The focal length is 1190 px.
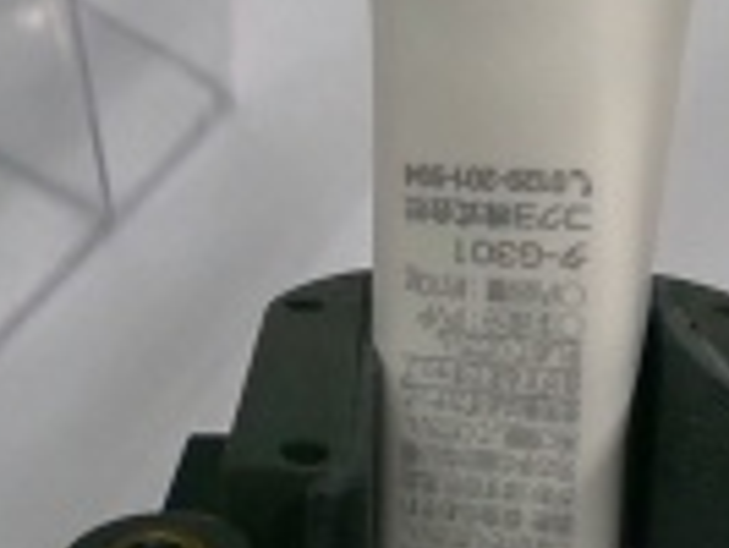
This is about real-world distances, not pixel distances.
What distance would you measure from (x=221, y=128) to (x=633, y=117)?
175 millimetres

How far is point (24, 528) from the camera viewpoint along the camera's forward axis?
0.647 ft

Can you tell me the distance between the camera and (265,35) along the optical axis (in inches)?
10.44

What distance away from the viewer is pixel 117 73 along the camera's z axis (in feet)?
0.672

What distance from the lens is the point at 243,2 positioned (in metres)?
0.270

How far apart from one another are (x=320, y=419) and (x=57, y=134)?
0.129 m

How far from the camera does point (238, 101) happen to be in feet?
0.833

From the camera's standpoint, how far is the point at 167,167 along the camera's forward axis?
9.56 inches

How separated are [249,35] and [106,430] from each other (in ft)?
0.324

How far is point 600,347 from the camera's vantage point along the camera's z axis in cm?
8.3

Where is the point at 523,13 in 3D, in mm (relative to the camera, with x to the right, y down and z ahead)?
(11, -17, 79)

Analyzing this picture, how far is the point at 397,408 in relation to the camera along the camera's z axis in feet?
0.302

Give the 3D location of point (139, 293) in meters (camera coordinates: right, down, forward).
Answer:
(-0.041, 0.004, 0.225)

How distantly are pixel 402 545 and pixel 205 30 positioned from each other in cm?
14.8

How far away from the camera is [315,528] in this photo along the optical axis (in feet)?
0.246

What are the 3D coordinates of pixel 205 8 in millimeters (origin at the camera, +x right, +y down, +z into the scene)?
(-28, -47, 219)
